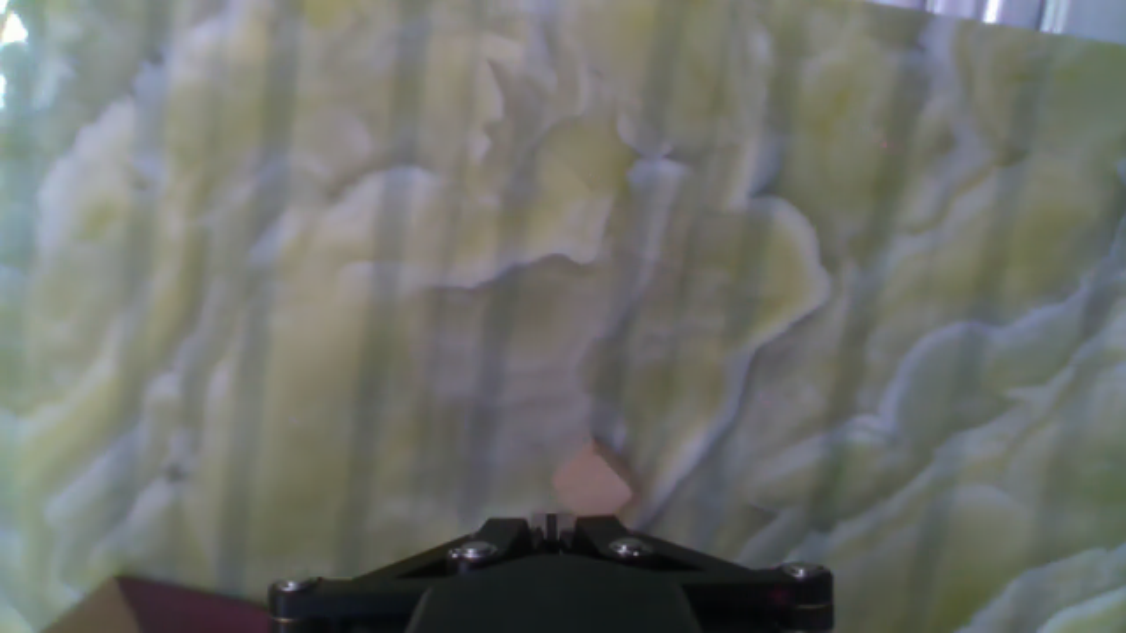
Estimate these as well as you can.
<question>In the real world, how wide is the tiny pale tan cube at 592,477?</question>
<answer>Somewhere near 2.4 centimetres.</answer>
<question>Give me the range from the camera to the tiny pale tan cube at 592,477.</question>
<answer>About 27.3 centimetres from the camera.</answer>
